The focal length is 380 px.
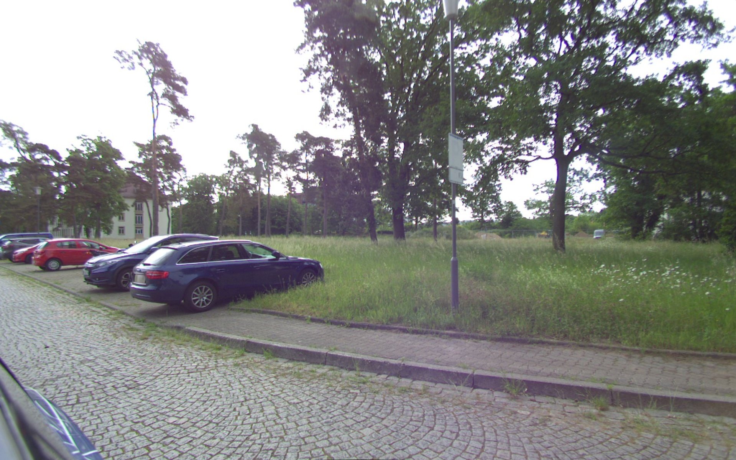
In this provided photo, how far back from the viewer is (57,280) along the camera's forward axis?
14.6 meters

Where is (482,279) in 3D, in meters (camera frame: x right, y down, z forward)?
(2.26, 0.92, 7.19)

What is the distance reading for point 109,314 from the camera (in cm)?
807

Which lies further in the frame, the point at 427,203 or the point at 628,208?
the point at 628,208

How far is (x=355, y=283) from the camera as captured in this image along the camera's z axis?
8.41 metres

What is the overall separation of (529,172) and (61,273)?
25241 millimetres

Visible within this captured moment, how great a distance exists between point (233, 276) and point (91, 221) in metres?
72.0

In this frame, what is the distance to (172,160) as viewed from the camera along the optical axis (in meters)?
62.7

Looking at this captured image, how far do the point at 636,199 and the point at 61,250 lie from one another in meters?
46.2

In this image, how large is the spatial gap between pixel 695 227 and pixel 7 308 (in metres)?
46.8

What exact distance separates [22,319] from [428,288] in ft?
25.6

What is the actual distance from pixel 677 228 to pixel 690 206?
305 cm

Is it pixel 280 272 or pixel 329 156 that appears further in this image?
pixel 329 156

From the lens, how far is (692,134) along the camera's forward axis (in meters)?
13.9

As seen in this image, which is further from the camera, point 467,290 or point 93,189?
point 93,189

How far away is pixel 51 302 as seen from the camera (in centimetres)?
954

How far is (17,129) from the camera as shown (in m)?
62.8

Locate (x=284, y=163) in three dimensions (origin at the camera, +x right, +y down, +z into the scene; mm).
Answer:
(-13622, -10954, 66643)

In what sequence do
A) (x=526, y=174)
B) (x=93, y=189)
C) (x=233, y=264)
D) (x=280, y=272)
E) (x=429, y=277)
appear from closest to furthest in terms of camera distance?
(x=429, y=277) < (x=233, y=264) < (x=280, y=272) < (x=526, y=174) < (x=93, y=189)

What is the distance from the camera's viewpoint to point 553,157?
24.1 metres

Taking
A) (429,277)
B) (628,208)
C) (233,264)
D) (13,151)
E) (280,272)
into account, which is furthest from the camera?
(13,151)

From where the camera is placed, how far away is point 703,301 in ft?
18.0

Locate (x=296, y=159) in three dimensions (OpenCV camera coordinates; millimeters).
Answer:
(-12385, -12649, 72032)
